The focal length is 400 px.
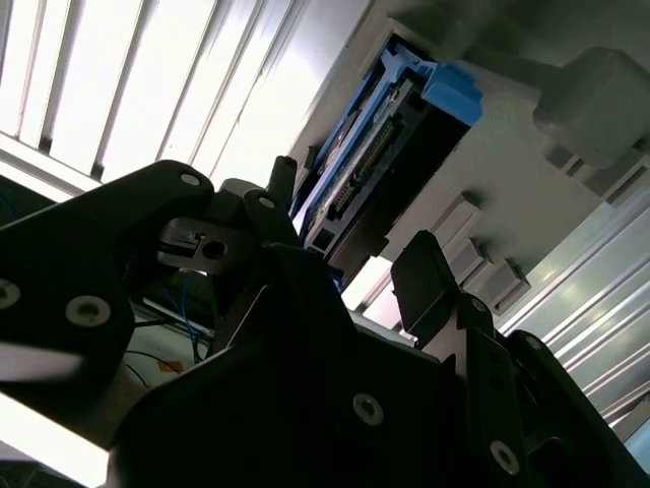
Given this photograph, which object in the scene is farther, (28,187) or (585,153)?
(28,187)

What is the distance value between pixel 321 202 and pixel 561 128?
0.08m

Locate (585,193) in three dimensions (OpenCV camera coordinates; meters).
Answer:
(0.183, -0.034, 0.278)

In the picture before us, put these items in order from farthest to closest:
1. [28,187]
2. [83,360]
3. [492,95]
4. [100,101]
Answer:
[28,187] → [100,101] → [492,95] → [83,360]

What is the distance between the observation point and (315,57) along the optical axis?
0.25m

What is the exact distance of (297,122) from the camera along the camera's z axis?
0.896 ft

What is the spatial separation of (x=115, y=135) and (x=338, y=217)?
0.742 ft

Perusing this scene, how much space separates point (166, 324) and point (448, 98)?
130.1 cm

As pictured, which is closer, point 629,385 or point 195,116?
point 195,116

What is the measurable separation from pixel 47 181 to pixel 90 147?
5.1 centimetres

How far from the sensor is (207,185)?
105mm

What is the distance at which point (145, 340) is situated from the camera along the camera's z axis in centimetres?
131.2

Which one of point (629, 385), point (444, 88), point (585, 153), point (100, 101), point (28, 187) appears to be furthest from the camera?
point (629, 385)

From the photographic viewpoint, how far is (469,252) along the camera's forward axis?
0.964ft

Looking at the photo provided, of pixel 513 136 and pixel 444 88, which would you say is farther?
pixel 513 136

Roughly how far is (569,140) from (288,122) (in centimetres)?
18.5

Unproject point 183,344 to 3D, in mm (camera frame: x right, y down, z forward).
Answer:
(-460, 334, 1308)

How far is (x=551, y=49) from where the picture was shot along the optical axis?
23.5cm

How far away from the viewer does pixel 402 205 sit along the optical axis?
133 mm

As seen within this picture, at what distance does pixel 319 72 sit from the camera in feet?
0.84

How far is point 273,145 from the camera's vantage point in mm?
283

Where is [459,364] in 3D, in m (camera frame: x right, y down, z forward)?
(0.031, 0.028, 0.092)

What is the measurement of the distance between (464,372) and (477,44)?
0.22 metres
